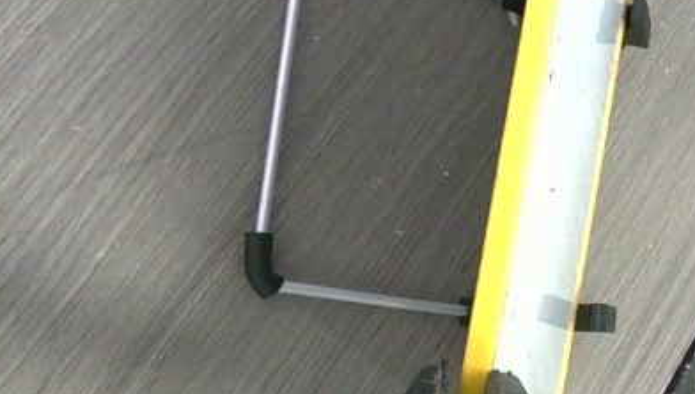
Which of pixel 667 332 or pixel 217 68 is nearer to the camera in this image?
pixel 217 68

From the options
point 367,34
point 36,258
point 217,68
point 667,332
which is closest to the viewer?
point 36,258

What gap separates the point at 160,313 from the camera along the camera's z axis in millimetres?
297

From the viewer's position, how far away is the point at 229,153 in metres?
0.31

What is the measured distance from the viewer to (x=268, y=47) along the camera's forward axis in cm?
31.8

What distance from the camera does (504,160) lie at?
14.6cm

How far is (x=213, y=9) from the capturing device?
0.31 metres

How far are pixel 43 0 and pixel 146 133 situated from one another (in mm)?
54

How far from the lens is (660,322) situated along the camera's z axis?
0.38m

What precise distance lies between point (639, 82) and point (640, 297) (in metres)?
0.11

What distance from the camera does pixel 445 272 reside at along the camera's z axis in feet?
1.11

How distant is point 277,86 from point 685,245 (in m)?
0.23

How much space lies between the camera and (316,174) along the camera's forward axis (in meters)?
0.32

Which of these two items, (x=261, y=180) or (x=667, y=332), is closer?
(x=261, y=180)

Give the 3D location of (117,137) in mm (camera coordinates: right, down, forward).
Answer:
(-80, -20, 296)

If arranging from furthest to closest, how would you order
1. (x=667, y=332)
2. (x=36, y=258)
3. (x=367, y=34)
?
(x=667, y=332), (x=367, y=34), (x=36, y=258)

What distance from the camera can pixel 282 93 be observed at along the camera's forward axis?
317mm

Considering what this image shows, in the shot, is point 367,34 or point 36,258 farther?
point 367,34

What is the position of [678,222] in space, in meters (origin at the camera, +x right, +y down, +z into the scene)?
(0.177, 0.013, 0.390)

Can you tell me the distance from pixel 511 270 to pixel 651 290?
27.0 centimetres

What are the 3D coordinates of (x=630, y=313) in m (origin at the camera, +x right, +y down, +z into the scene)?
(0.146, 0.059, 0.375)

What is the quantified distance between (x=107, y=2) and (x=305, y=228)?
4.19 inches

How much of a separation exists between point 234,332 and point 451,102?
0.448 feet
